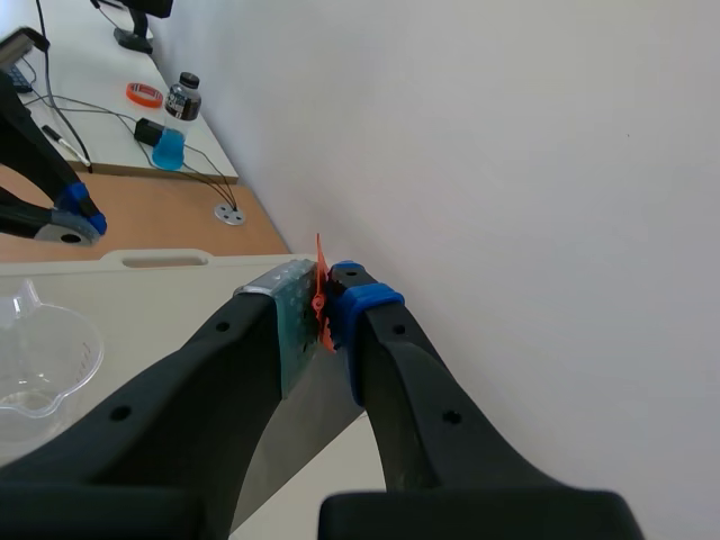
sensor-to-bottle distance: 926 mm
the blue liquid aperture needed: 62 mm
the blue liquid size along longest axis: 92 mm
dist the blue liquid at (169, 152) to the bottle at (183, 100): 138 mm
